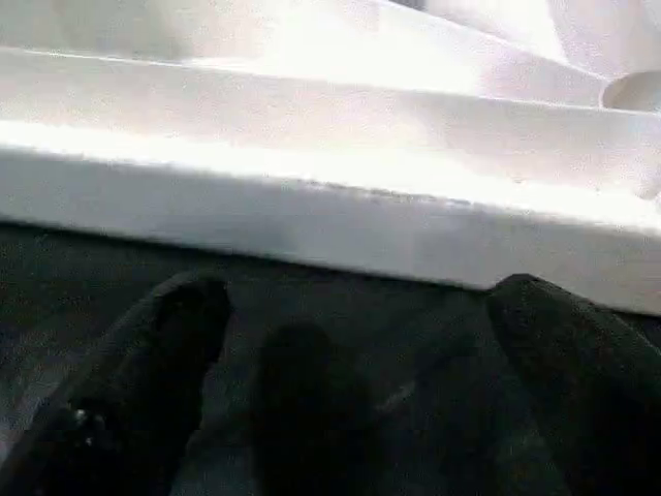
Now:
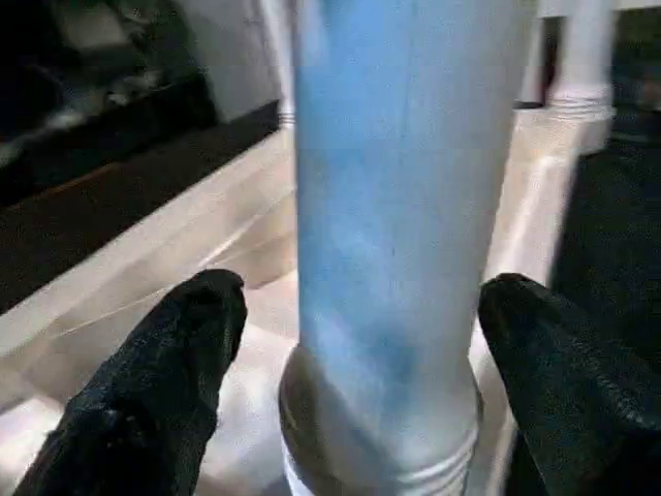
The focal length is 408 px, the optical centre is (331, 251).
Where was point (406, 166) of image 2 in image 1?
out of view
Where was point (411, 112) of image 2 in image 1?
out of view
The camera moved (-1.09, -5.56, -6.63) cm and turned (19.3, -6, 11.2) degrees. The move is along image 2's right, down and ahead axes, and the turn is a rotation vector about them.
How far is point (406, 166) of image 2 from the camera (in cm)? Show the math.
Match in image 1: out of view, so can't triangulate
Depth by eye ≈ 6.5 cm
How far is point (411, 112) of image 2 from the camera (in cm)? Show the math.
Match in image 1: out of view, so can't triangulate
Depth by eye ≈ 6.1 cm
